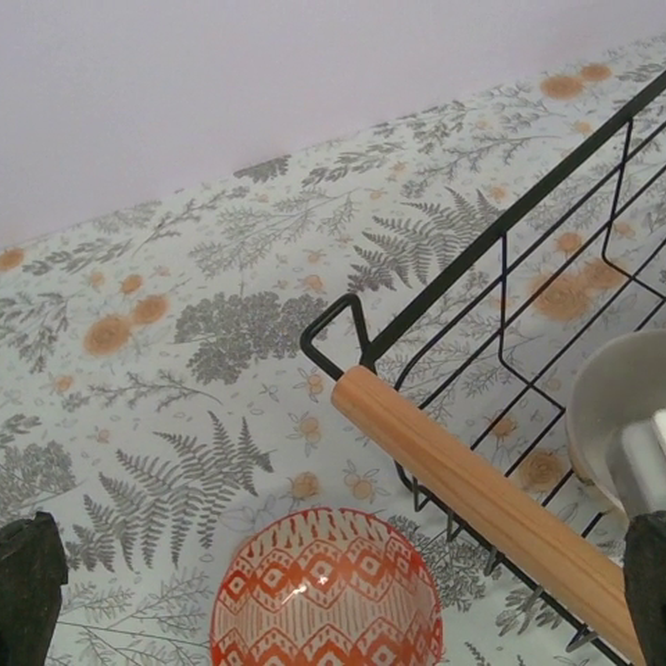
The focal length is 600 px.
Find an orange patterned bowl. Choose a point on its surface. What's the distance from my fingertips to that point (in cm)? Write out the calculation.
Where the fingertips would meet: pixel (340, 548), depth ≈ 9.5 cm
Orange patterned bowl: pixel (328, 600), depth ≈ 34.8 cm
Forward = object depth − fingertip depth = 34.8 − 9.5 = 25.3 cm
Right of the fingertips ≈ -0.2 cm
Down from the fingertips ≈ 12.2 cm
Straight-line distance = √(forward² + right² + down²) = √(25.3² + (-0.2)² + 12.2²) = 28.1 cm
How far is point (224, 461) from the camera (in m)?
0.42
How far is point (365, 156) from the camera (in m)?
0.58
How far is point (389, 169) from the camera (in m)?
0.56
